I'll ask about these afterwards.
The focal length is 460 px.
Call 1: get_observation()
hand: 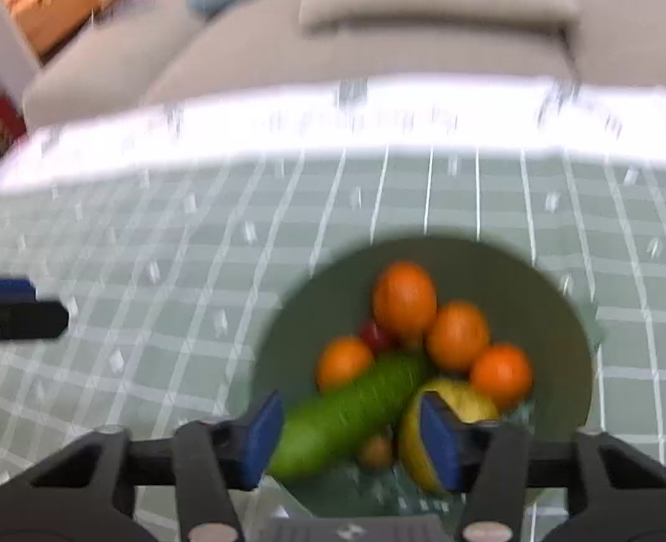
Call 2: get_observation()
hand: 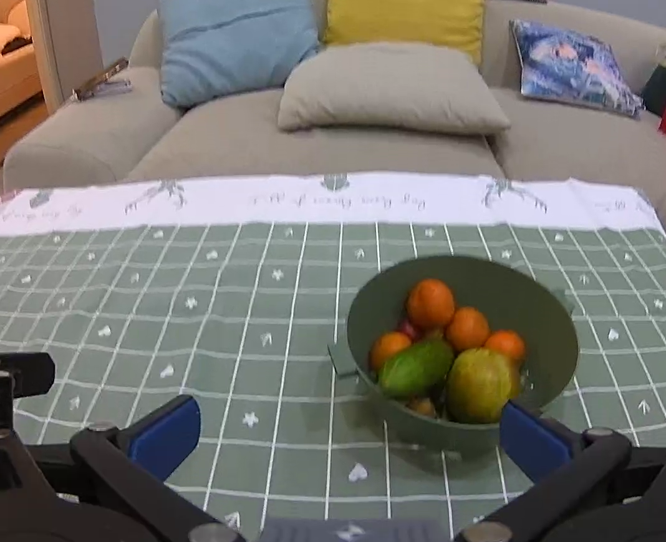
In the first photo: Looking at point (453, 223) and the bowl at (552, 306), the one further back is point (453, 223).
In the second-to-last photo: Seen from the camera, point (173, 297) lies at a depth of 16.7 inches.
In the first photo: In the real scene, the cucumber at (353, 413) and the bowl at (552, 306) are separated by 5.3 inches, point to point.
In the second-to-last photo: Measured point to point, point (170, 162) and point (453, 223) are 14.7 inches apart.
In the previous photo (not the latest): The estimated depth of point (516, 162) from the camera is 17.4 inches.
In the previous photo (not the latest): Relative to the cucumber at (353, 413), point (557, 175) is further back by 7.0 inches.
